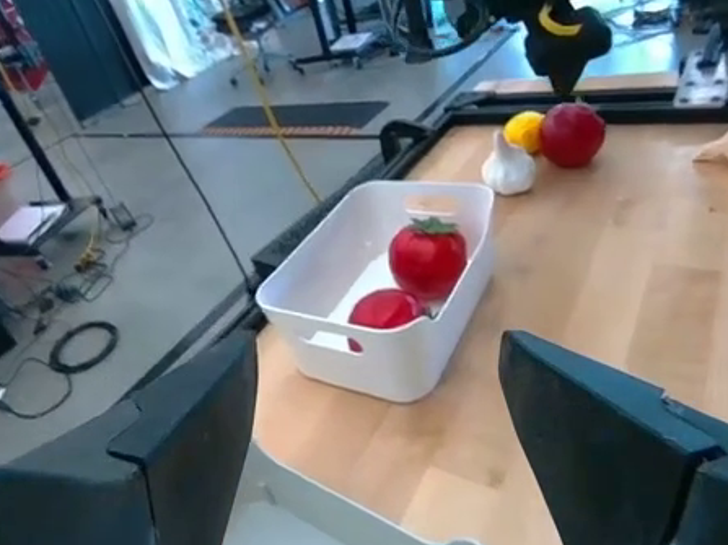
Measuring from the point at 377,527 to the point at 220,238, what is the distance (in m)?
2.496

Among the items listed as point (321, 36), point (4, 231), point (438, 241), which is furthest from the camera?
point (321, 36)

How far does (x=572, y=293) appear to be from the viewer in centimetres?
45.6

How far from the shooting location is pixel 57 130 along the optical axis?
4.205 metres

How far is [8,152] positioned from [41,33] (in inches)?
43.63

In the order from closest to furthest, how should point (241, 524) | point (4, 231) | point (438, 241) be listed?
point (241, 524), point (438, 241), point (4, 231)

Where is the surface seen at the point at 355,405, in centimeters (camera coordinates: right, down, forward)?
(-0.7, 10.3, 40.8)

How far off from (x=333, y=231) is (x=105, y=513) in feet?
1.448

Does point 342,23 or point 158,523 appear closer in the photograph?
point 158,523

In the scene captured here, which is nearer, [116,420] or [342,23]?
[116,420]

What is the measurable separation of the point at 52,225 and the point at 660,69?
3.565m

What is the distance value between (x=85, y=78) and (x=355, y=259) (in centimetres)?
516.1

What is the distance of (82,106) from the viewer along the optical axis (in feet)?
15.384

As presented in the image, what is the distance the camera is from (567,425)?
84mm

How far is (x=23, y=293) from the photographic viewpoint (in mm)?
2620

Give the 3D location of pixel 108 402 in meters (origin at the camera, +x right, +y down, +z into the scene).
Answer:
(-0.908, 0.463, 1.813)

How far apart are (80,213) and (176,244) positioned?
2.991ft

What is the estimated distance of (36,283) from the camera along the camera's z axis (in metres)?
2.673

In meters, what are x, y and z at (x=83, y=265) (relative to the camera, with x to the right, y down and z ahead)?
(-1.500, -0.035, 2.726)

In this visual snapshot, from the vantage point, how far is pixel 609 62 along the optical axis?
3.305 meters

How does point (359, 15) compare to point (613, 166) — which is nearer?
point (613, 166)

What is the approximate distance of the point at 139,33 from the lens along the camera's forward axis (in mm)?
5163

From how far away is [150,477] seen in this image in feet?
0.191
